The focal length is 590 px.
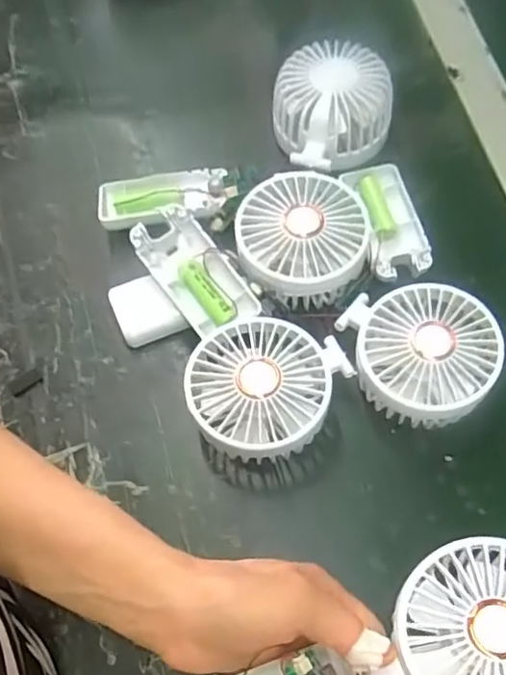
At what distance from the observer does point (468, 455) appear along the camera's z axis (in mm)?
372

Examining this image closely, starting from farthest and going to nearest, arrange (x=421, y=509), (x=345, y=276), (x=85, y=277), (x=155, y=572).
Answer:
(x=85, y=277) → (x=345, y=276) → (x=421, y=509) → (x=155, y=572)

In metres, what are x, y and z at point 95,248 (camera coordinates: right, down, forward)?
(-0.114, -0.056, 0.479)

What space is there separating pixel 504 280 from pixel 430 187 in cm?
10.0

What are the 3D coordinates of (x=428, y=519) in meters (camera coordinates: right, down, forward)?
(0.108, 0.112, 0.344)

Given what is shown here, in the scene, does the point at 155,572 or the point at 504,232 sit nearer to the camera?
the point at 155,572

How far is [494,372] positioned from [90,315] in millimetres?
274

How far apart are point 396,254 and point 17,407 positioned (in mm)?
282

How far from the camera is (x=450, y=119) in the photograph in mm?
528

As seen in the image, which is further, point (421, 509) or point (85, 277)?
point (85, 277)

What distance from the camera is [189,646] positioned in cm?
24.4

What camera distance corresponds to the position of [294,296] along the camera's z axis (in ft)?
1.38

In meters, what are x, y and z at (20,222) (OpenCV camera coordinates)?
(-0.171, -0.074, 0.491)

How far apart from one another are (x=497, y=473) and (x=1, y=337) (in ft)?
1.14

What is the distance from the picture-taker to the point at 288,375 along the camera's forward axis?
0.36m

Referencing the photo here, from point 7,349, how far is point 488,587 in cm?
34.8

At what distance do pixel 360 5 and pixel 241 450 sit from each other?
0.45 m

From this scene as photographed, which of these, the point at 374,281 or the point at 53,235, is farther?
the point at 53,235

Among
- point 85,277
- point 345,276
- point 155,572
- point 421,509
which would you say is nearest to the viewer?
point 155,572

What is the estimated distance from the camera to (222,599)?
0.770ft

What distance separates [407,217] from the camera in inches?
18.11

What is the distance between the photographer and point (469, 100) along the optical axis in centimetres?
54.8

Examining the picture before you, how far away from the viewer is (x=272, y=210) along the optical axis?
428 millimetres
